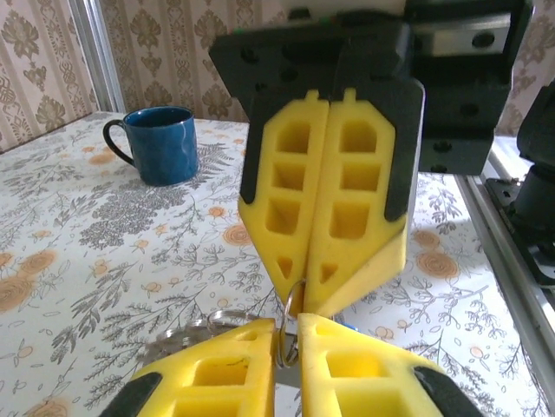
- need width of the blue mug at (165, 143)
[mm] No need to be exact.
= 116
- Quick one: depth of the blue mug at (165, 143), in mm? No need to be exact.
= 419
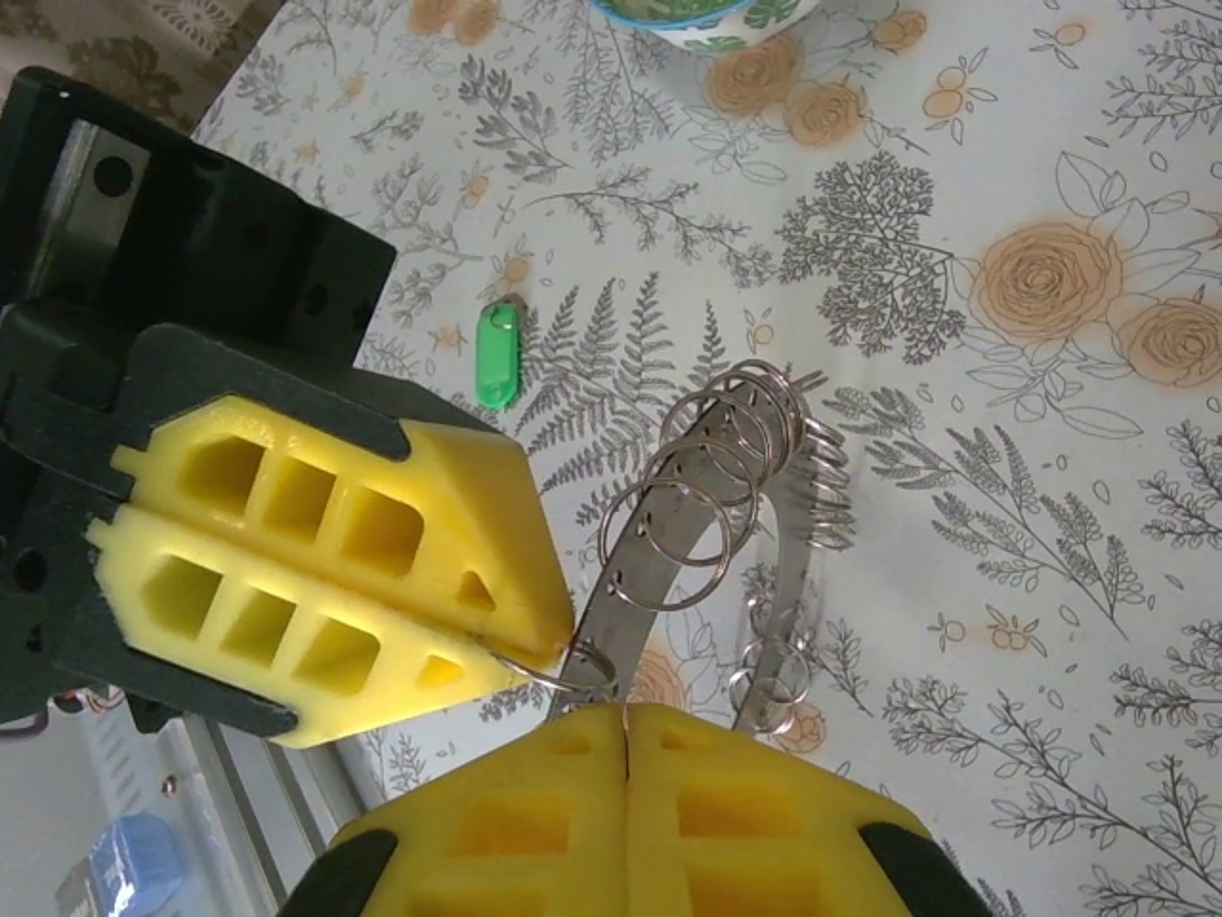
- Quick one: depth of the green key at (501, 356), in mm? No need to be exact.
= 323
